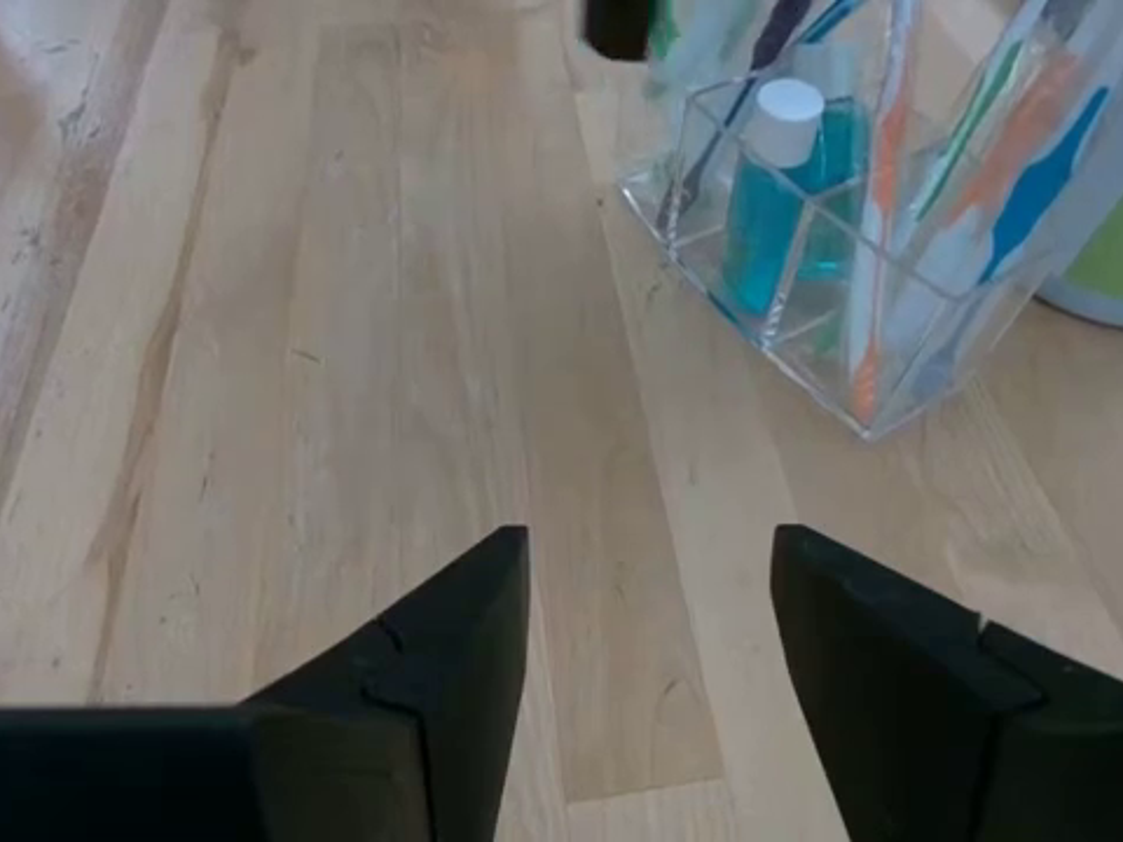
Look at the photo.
If the small blue bottle at x=784, y=127 were dragged vertically to the bottom of the photo, would the bottom-right quarter contain it? -> yes
For the longest reach from an image edge to the small blue bottle at x=784, y=127, should the arm enter from the left or right edge? -> left
